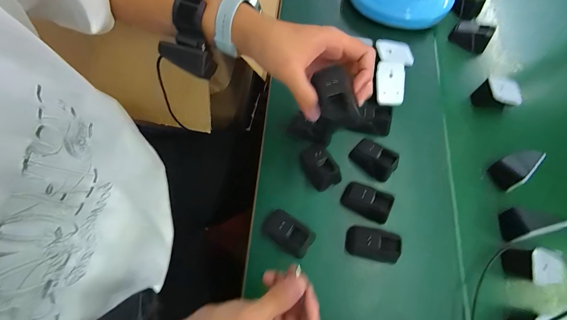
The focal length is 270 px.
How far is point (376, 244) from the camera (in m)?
0.343
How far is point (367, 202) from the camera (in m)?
0.365
